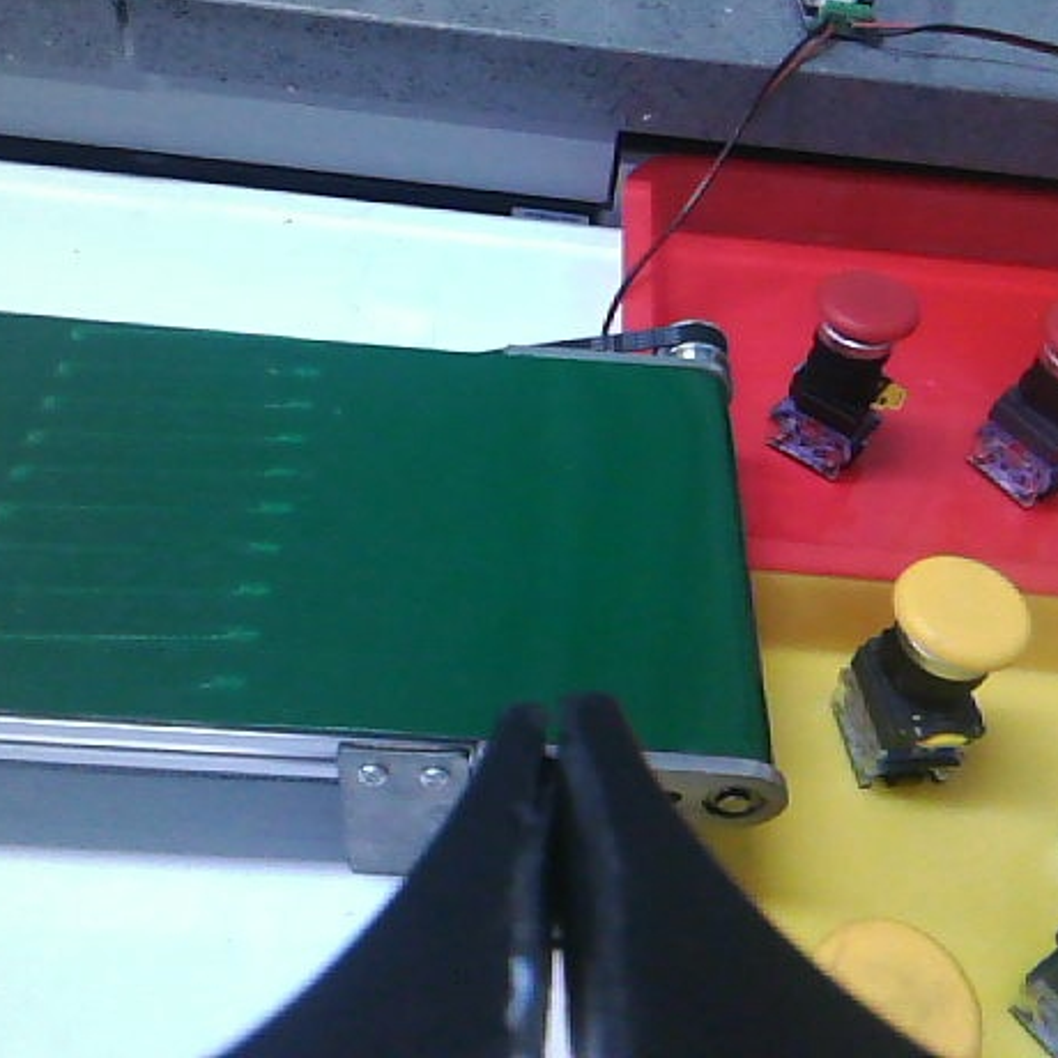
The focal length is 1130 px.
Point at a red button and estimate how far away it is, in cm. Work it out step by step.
Position in the image: (868, 309)
Edges: (822, 308), (918, 308)
Span in pixels = 918 - 822 = 96 px
Physical span: about 3.4 cm
Distance from the camera = focal length * physical span / span in pixels = 1130 * 3.4 / 96 = 40.0 cm
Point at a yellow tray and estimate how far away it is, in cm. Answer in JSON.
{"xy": [964, 861], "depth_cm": 34.6}
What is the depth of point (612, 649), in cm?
30.7
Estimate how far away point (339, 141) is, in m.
0.543
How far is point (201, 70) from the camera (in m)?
0.505
